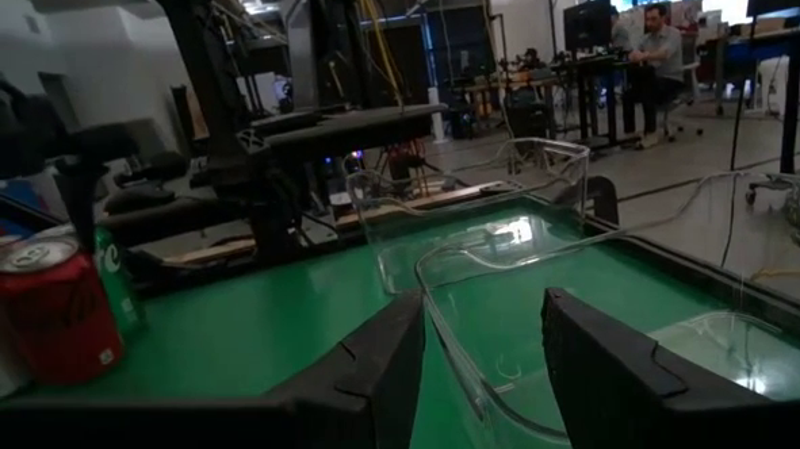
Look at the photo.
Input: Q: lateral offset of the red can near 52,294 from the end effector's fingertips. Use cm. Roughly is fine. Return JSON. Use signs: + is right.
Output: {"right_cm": -33}
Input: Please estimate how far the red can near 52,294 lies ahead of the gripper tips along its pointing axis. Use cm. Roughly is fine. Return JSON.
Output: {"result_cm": 23}
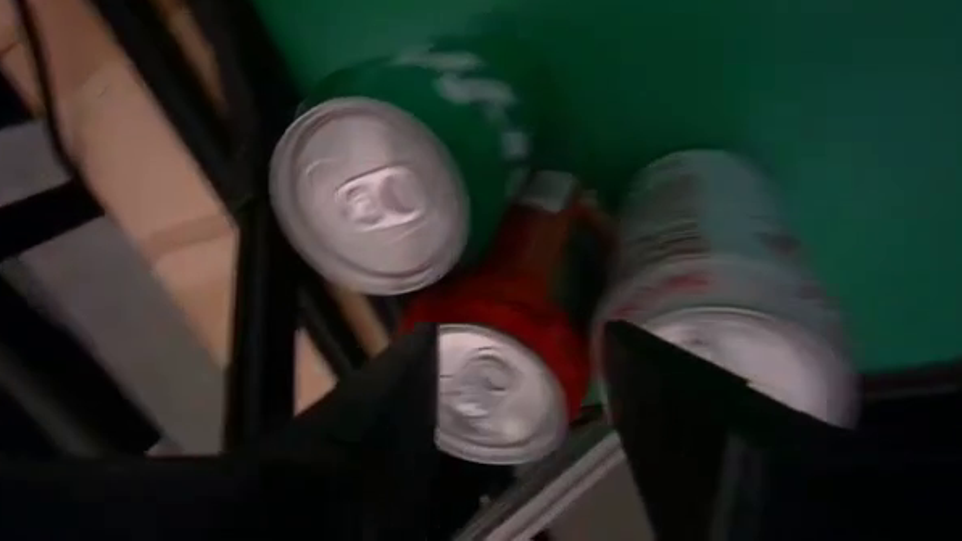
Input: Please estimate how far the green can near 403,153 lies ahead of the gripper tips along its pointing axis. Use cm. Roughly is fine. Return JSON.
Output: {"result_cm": 3}
